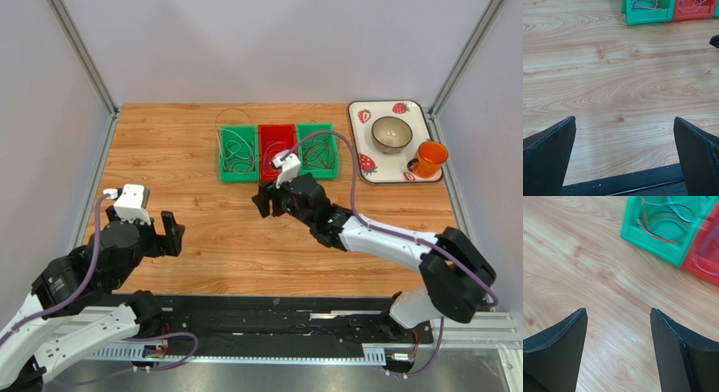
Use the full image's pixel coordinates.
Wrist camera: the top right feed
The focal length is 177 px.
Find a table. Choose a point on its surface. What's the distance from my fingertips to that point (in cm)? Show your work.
Where the fingertips would meet: at (624, 122), depth ≈ 14.9 cm
Table: at (571, 61), depth ≈ 41.8 cm
Forward = object depth - fingertip depth = 41.8 - 14.9 = 26.9 cm
Right of the fingertips ≈ -12.7 cm
Down from the fingertips ≈ -11.0 cm
Distance = sqrt(forward^2 + right^2 + down^2) = sqrt(26.9^2 + (-12.7)^2 + (-11.0)^2) = 31.7 cm
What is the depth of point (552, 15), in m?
0.440
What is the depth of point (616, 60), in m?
0.434
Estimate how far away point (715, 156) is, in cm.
8.1
